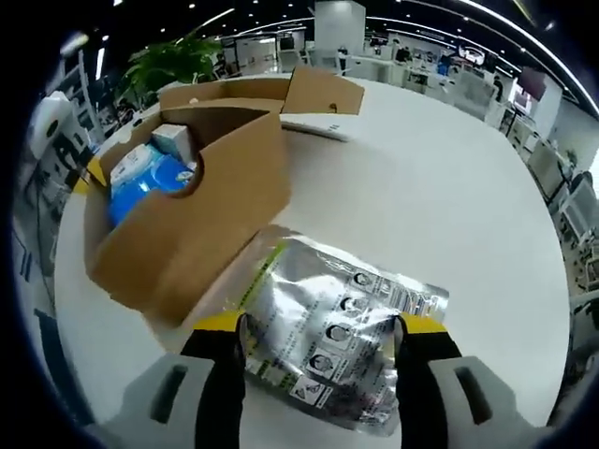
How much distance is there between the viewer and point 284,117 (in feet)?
1.046

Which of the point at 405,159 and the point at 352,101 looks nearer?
the point at 352,101

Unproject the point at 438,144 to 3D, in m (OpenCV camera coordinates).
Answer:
(0.216, -0.145, 0.270)

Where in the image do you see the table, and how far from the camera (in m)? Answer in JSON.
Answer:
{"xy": [449, 186], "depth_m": 0.204}

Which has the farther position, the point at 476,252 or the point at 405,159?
the point at 405,159

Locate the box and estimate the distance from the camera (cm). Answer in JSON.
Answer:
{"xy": [187, 216], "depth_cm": 9.3}

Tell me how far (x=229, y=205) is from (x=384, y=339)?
0.445 feet

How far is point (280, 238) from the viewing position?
0.535ft

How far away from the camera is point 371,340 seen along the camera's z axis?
0.111 meters

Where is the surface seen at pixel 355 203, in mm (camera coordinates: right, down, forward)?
(40, -24, 186)

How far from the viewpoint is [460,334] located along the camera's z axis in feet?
0.338

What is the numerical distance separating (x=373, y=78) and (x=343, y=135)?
2.999 metres

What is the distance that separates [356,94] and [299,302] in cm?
22.2

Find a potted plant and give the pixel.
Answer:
(173,56)

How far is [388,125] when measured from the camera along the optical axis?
30.4 cm

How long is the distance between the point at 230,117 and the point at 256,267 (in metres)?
0.130

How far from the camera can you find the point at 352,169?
0.220 metres

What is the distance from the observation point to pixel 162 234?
0.082 meters

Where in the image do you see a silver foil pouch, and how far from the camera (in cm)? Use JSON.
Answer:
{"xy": [346, 299], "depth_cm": 13.0}

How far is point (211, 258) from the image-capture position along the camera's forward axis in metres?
0.125

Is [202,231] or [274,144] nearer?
[202,231]
